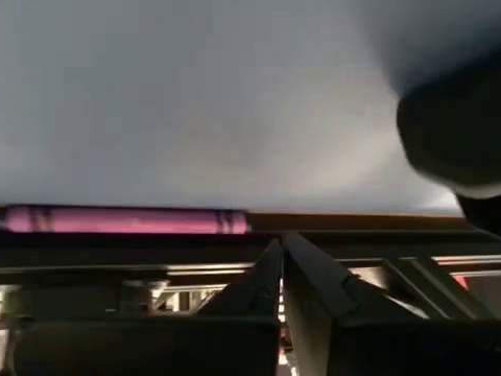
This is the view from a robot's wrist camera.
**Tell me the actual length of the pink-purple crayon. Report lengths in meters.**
~0.080 m.

